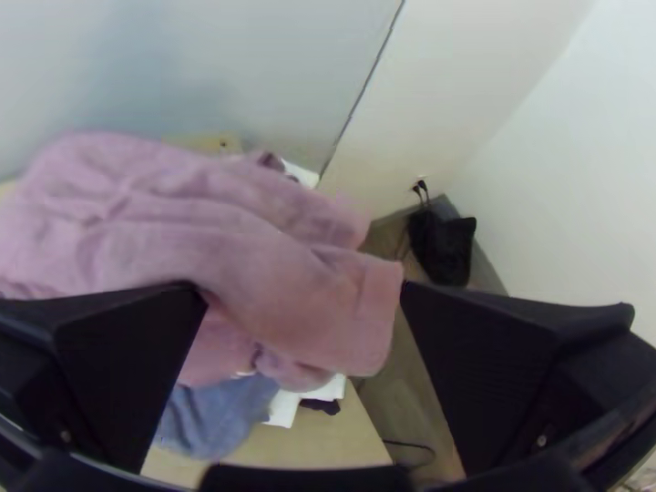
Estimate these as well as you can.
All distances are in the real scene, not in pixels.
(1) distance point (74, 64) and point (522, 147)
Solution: 147.2cm
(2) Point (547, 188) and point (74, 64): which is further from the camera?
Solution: Point (547, 188)
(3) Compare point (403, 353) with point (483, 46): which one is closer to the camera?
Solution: Point (483, 46)
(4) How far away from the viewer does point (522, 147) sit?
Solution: 112.4cm
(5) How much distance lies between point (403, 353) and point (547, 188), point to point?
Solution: 96.3cm
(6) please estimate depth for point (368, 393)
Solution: 119.1cm
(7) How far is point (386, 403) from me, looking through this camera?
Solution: 119.6cm
